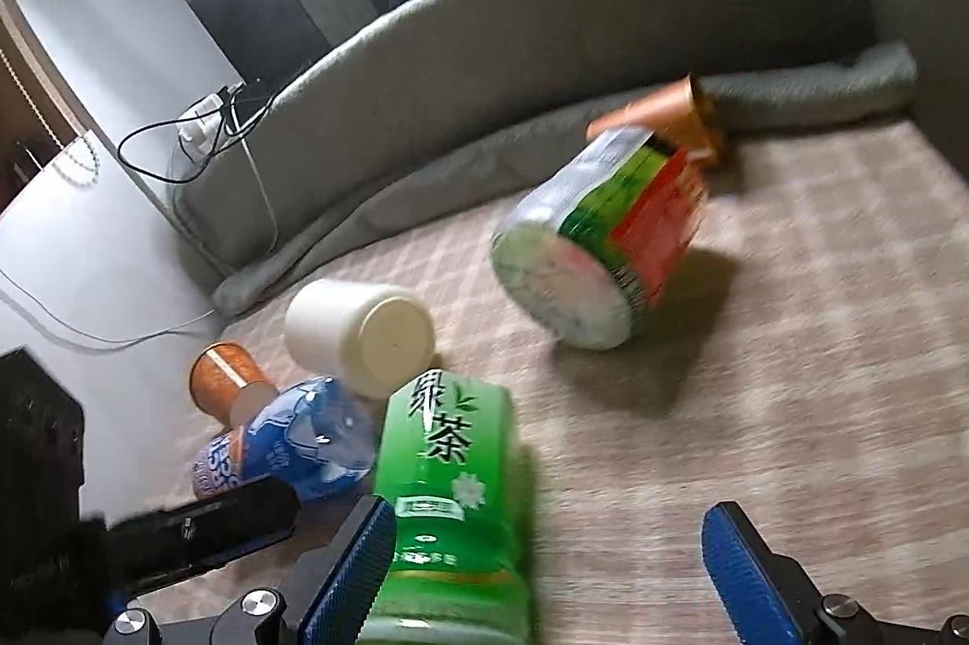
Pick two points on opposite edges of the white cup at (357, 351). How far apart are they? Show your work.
True size ≈ 6.4 cm
Edge pixels: (353, 391), (365, 282)
Apparent size = √((365 - 353)² + (391 - 282)²) = 110 px
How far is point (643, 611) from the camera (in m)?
0.160
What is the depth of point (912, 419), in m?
0.151
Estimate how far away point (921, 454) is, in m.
0.142
